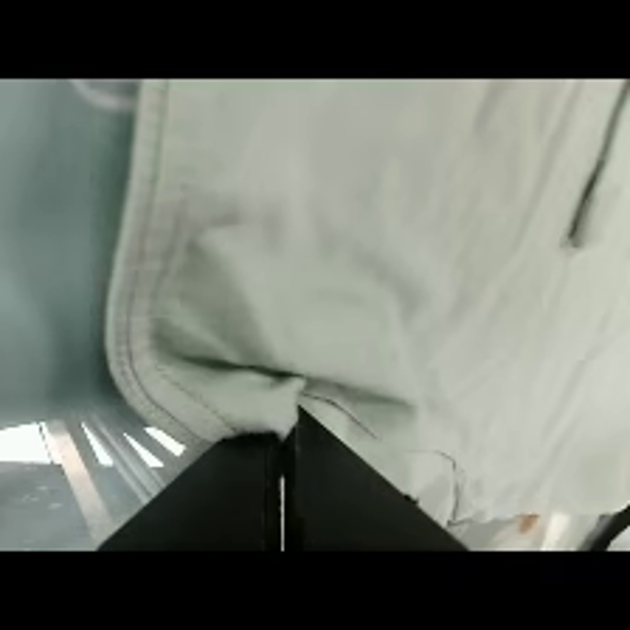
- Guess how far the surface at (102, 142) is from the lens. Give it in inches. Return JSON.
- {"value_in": 4.4}
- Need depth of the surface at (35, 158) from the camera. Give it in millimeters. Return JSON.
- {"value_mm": 107}
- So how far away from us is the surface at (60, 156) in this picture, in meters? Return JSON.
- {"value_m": 0.109}
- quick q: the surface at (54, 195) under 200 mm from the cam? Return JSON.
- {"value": true}
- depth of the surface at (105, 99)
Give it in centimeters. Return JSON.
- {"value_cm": 10.7}
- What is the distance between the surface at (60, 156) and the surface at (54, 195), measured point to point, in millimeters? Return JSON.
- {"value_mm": 7}
